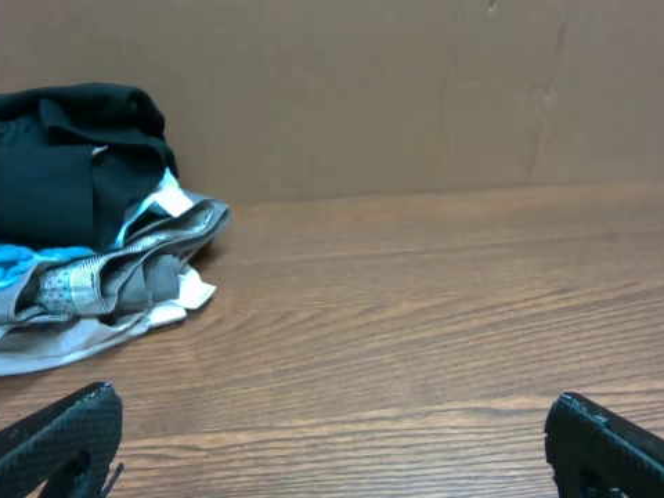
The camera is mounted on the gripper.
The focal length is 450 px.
- Tell me the distance between the camera and point (610, 21). Answer in cm. Roughly is fine. Answer in JSON.
- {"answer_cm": 55}
- Could you estimate how far point (287, 244) is from the camera? Answer in cm. Roughly is fine. Answer in JSON.
- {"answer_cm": 51}
- Could you work out the distance between point (321, 238) and point (35, 67)? Answer in cm. Roughly is fine. Answer in JSON.
- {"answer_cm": 37}
- Quick one: point (35, 67) nearer the lens than point (118, 94)? Answer in JSON.
- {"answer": false}
- Less than 20 centimetres from the camera: is that where point (299, 155) is? Answer in JSON.
- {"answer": false}
